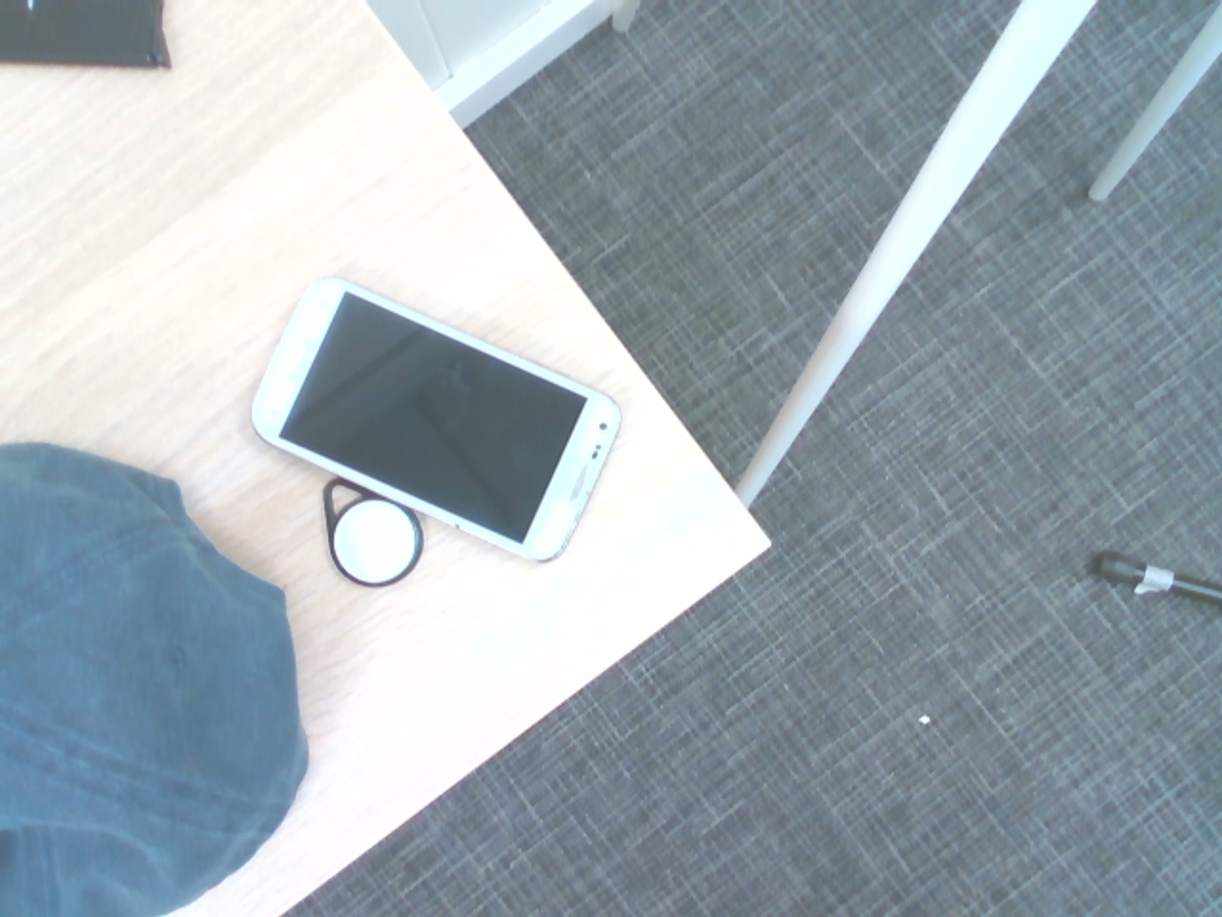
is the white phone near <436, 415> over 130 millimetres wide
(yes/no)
No

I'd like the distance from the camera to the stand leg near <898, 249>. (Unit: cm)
I'd estimate 65.1 centimetres.

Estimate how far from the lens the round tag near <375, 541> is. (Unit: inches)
Its depth is about 17.0 inches.

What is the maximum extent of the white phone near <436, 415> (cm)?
That's around 12.7 centimetres.

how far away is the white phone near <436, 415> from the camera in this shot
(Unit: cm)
About 43.1 centimetres.

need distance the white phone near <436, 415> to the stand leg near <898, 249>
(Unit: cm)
About 33.2 centimetres.

